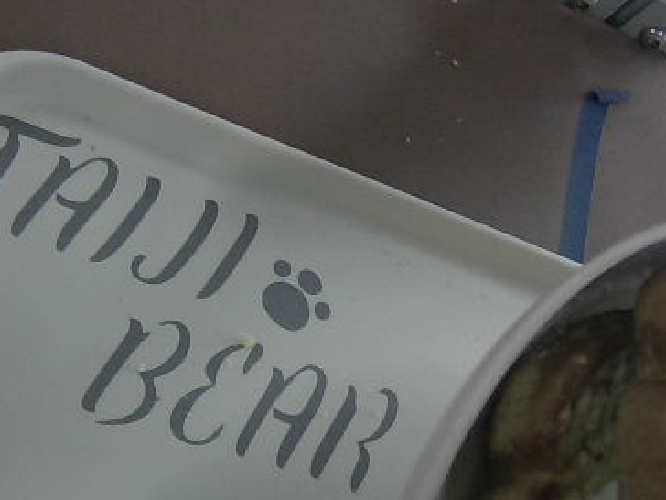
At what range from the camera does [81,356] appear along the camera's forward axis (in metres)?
0.208

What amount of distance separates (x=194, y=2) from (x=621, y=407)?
175mm

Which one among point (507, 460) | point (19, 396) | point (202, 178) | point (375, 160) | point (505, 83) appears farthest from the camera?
point (505, 83)

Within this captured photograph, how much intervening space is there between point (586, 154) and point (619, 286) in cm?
13.0

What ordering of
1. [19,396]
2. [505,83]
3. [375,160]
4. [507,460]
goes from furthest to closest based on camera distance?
[505,83], [375,160], [19,396], [507,460]

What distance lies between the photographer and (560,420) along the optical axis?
155mm

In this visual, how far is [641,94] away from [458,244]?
0.112 m

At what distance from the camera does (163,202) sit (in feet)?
0.754

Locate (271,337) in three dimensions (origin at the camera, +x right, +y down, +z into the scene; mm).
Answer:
(-17, 24, 230)

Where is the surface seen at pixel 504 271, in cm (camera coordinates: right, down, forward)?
(5.3, 0.7, 26.8)

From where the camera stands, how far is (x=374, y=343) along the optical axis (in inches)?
9.53

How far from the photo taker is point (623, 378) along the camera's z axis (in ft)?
0.495

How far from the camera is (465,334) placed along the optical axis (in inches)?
10.07

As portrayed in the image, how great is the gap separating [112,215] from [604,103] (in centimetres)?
18.6

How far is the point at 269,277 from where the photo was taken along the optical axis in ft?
0.773

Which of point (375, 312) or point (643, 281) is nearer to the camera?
point (643, 281)

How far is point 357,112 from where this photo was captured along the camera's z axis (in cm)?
26.8

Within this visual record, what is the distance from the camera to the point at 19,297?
0.676 ft

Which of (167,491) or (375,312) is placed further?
(375,312)

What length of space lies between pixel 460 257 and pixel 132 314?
0.103 meters

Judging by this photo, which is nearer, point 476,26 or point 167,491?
point 167,491

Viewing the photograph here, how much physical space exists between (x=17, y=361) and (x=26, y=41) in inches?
3.51

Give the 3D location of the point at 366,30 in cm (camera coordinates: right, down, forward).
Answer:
(1.1, -7.1, 28.0)
